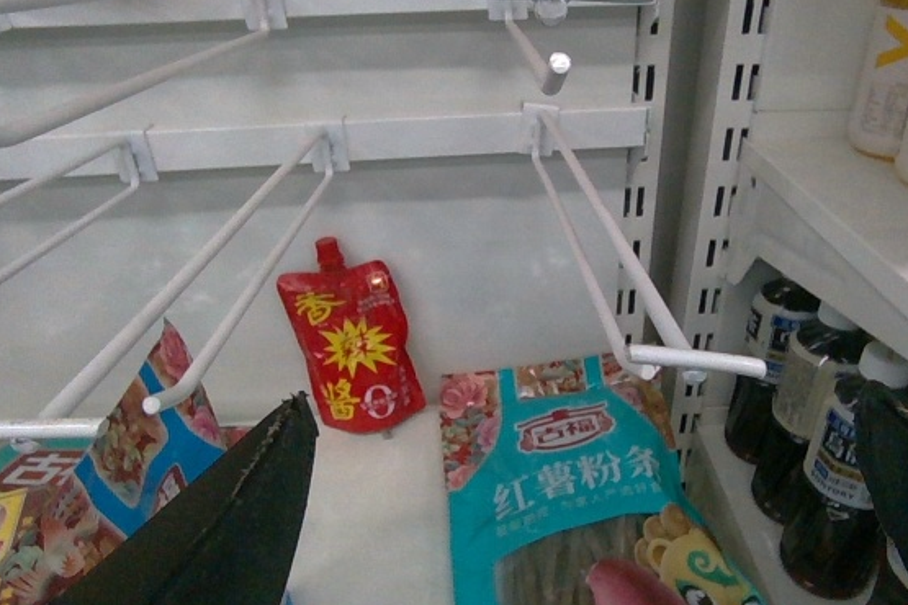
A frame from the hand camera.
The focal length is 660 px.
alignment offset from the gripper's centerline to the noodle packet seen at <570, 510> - 1 in to the right; 11 in down
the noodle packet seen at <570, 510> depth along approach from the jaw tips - 9 in
